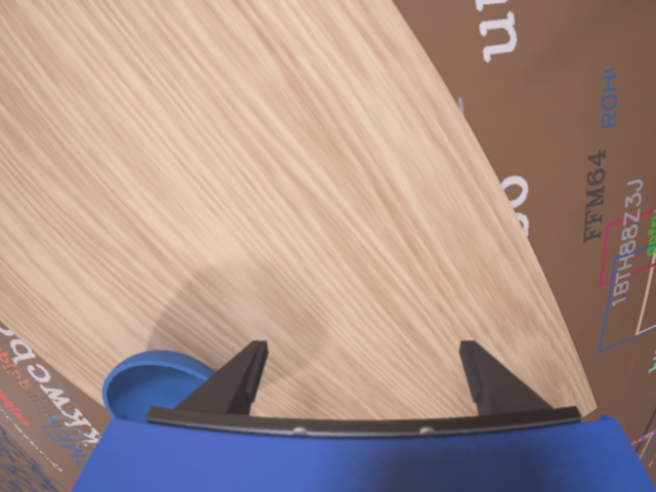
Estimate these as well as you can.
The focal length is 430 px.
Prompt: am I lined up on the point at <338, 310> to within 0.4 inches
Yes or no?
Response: No

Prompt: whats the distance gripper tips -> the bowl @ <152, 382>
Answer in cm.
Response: 15.2 centimeters

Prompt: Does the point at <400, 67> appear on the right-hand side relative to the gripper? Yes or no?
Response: Yes

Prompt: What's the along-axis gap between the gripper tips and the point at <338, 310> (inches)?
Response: 2.5 inches

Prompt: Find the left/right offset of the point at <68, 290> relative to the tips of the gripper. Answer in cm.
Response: 16.3 centimeters to the left

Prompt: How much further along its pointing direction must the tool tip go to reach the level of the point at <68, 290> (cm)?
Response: 3.8 centimeters

